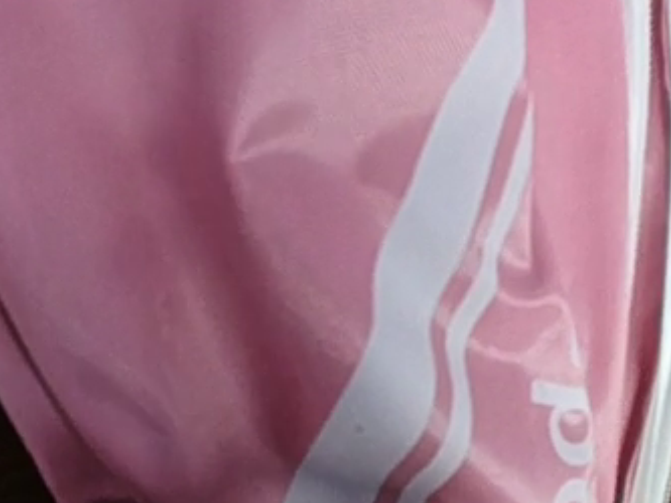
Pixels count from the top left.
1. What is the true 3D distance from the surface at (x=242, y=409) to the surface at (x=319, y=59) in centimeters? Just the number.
4.8
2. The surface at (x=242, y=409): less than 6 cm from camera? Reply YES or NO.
NO
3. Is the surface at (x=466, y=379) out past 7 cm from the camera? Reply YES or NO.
YES
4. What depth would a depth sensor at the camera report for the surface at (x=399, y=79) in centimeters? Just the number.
9.2
